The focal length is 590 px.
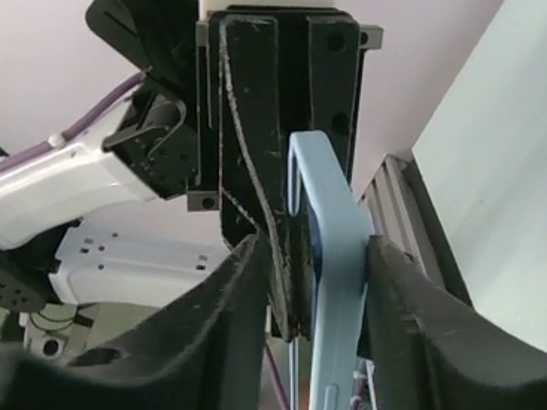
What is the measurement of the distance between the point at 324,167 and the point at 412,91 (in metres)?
0.625

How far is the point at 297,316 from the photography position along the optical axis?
0.681 feet

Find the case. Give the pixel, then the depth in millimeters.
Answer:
[343,307], 146 millimeters

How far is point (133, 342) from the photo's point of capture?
0.083 m

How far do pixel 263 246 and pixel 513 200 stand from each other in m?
0.409

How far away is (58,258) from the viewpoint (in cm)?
51.8

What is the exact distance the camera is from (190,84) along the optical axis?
34.0cm

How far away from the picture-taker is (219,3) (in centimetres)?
24.3

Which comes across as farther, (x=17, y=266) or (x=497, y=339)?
(x=17, y=266)

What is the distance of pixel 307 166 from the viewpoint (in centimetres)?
16.6

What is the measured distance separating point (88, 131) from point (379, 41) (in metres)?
0.244

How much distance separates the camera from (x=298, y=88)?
24.9 cm

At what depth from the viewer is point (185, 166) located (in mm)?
371

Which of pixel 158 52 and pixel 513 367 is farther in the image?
pixel 158 52

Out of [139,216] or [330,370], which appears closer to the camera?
[330,370]

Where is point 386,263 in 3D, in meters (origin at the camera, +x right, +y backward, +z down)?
(0.023, -0.117, 0.012)

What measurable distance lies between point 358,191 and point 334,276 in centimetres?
71.1

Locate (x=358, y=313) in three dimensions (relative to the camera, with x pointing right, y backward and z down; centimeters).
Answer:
(2.2, -14.7, 2.7)
